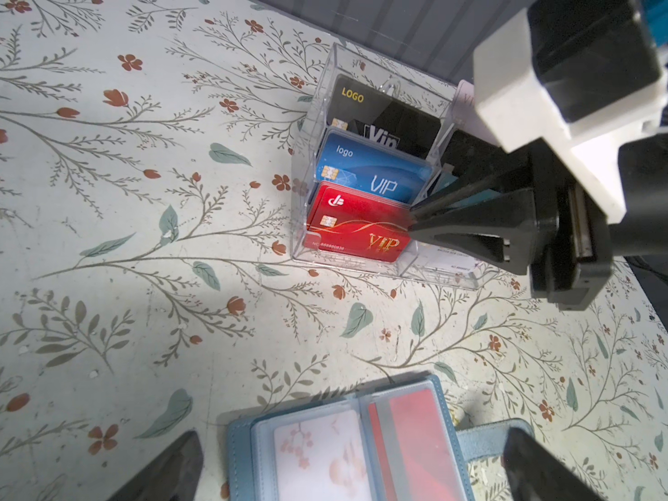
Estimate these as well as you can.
Input: The red VIP credit card seen at (358, 223) is the target. How far do I shift sideways and vertically to align?
Output: 0.8cm to the right and 1.4cm up
Input: How far forward along the gripper's pointing direction does the red VIP credit card seen at (358, 223) sit relative to the gripper's fingertips?
Output: 16.2cm
